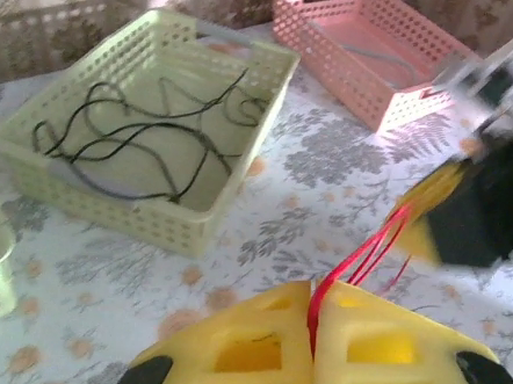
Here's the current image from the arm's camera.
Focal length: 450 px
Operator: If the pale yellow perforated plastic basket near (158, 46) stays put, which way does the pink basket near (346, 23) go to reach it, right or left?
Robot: left
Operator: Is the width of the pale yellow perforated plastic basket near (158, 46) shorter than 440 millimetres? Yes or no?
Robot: yes
